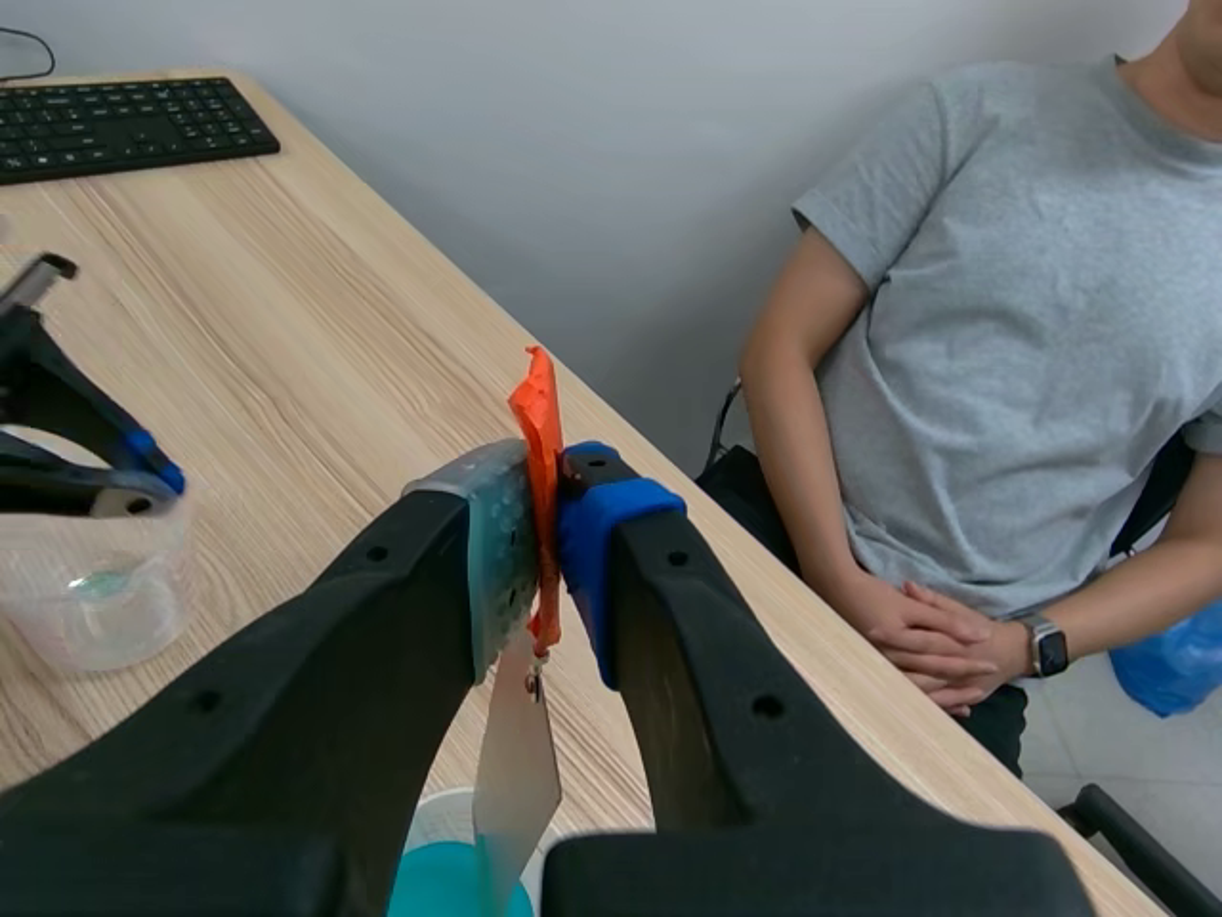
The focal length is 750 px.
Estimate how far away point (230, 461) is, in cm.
47.5
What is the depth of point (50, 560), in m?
0.393
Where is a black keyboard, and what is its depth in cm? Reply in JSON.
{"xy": [90, 128], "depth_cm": 62.7}
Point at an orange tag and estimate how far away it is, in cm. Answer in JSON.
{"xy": [527, 411], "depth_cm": 11.8}
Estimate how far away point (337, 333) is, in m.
0.576
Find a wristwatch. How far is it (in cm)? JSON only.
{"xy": [1051, 650], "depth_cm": 71.4}
